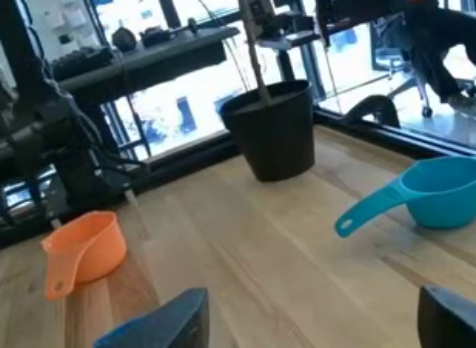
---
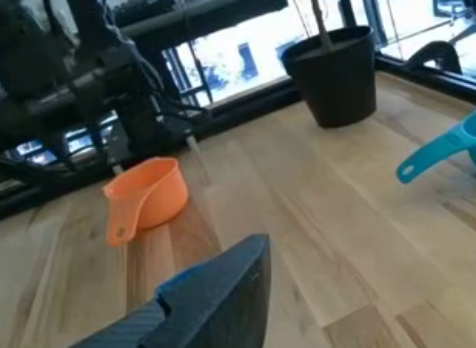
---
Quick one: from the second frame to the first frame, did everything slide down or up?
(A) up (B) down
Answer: (B) down
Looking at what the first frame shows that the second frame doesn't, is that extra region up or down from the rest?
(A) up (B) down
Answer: (A) up
